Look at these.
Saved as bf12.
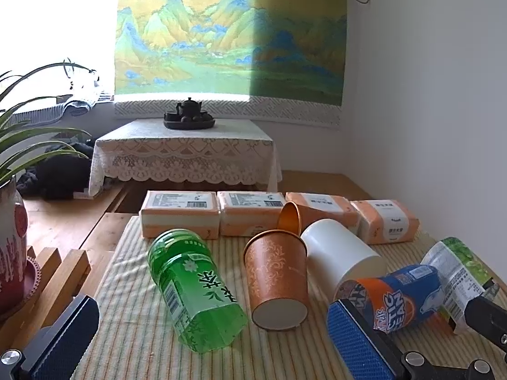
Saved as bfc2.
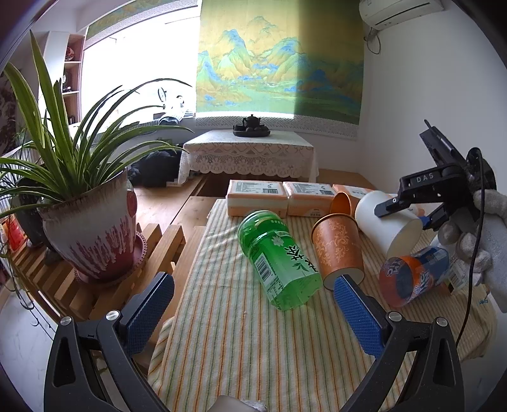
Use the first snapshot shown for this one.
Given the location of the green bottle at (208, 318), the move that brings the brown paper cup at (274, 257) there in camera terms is 6.3 cm to the left, 3.9 cm down and 5.7 cm back.
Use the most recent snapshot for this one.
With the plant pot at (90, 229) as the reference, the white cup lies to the right in the picture.
